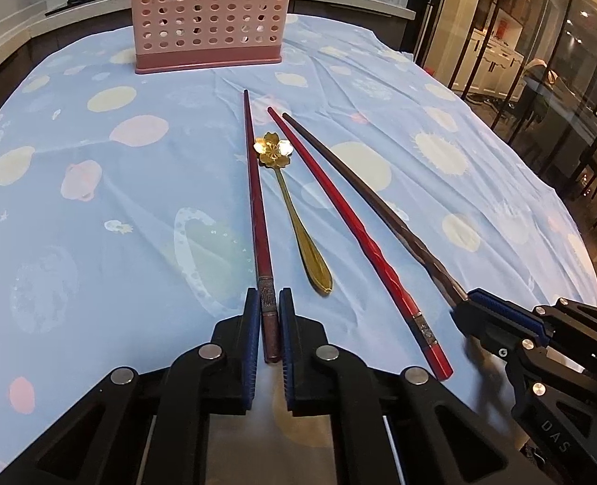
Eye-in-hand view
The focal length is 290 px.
Operator: Can you tell how far the pink perforated utensil holder located at (207, 10) is from the camera? A rough figure will do. Tell me briefly.
Robot: It's roughly 9 inches from the lens.
Operator: What's the depth of the blue patterned tablecloth located at (80, 197) in this frame? A rough figure will do. Tell me briefly.
Robot: I'd estimate 6 inches.
Operator: i need the depth for the gold flower-headed spoon located at (291, 207)
A rough figure will do. Tell me briefly.
Robot: The gold flower-headed spoon located at (291, 207) sits about 7 inches away.
Operator: The dark red chopstick located at (256, 207) is how far from the camera? A rough figure will do. Tell me briefly.
Robot: It's 6 inches away.
